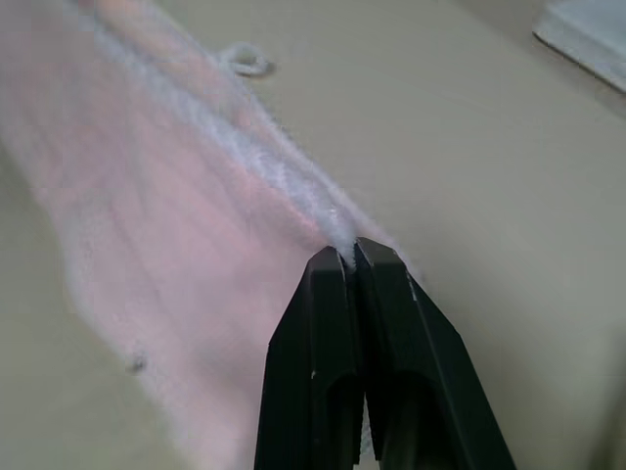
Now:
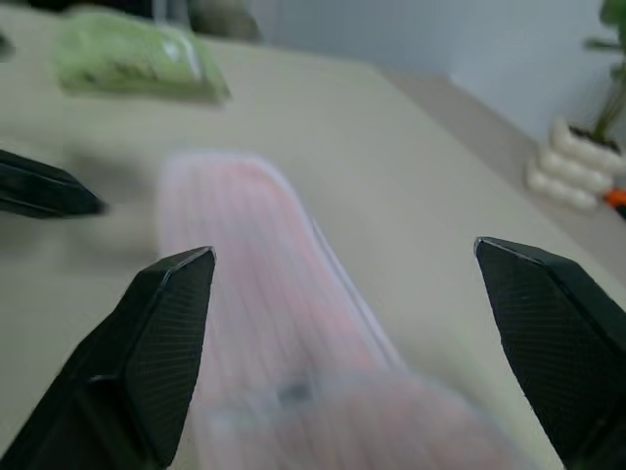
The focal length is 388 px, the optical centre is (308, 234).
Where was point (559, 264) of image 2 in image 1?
on the gripper
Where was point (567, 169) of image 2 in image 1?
out of view
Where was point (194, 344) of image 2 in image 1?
on the gripper
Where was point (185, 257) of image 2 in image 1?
on the gripper
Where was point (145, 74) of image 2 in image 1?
out of view
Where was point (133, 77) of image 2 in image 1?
out of view
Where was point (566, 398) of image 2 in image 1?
on the gripper
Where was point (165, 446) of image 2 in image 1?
on the gripper
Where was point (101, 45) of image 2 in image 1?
out of view
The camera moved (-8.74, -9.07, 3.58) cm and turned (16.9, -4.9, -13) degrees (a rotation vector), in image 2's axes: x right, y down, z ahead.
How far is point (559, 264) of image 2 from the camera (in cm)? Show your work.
In image 1: it moves with the camera, so can't triangulate
Depth by eye ~ 7.3 cm
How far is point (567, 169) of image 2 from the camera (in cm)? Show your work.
In image 1: out of view, so can't triangulate
Depth by eye ~ 46.5 cm
